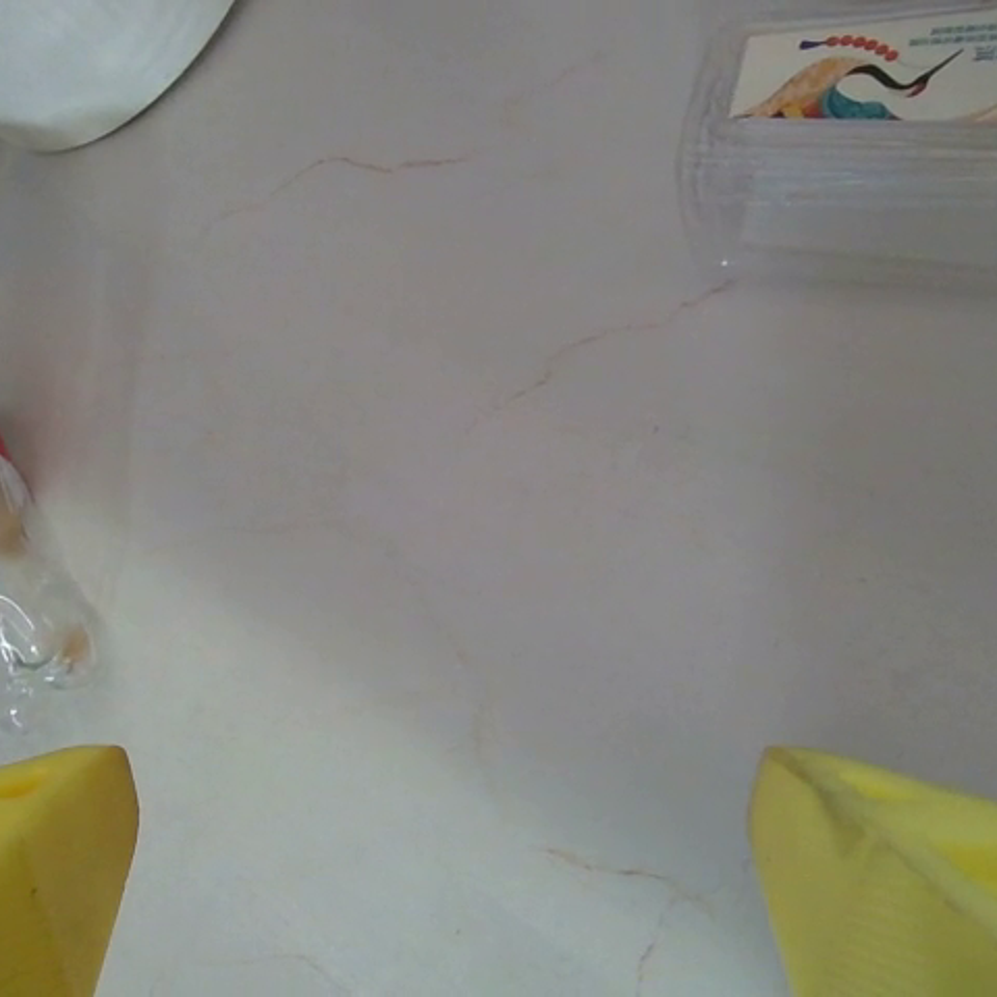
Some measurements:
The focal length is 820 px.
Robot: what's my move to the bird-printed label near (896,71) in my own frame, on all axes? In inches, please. Right 4.3in, up 3.0in, forward 6.1in.
